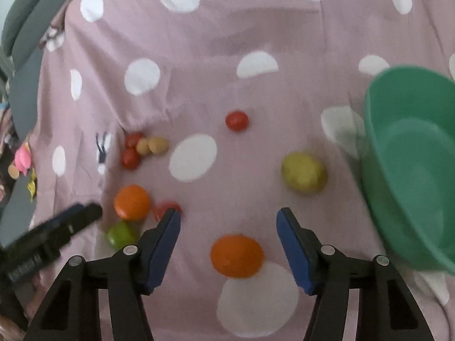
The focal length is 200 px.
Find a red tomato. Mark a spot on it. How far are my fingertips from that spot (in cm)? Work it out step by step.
Where the fingertips would meet: at (230, 214), depth ≈ 12.9 cm
Red tomato: at (237, 122), depth ≈ 24.0 cm
Ahead = object depth - fingertip depth = 24.0 - 12.9 = 11.1 cm
Right of the fingertips ≈ 1.0 cm
Down from the fingertips ≈ -8.1 cm
Straight-line distance = √(ahead² + right² + down²) = √(11.1² + 1.0² + (-8.1)²) = 13.8 cm
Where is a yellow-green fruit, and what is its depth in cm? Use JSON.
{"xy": [304, 173], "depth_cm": 16.0}
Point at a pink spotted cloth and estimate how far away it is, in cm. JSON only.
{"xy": [190, 31], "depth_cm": 26.9}
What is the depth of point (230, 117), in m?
0.24
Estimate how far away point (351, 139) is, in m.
0.17
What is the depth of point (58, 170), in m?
0.35
